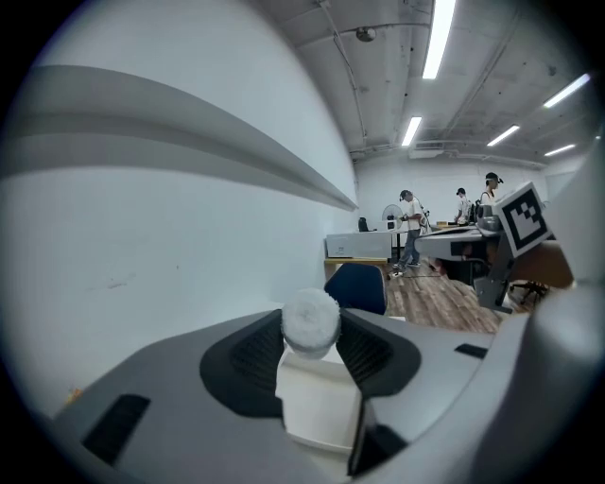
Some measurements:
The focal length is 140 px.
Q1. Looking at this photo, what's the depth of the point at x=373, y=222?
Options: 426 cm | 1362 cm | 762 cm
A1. 426 cm

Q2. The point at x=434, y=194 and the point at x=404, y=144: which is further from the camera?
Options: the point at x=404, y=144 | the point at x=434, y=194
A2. the point at x=434, y=194

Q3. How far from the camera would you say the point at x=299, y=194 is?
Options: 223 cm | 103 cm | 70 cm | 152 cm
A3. 103 cm

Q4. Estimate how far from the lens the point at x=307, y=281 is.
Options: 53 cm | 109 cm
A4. 109 cm

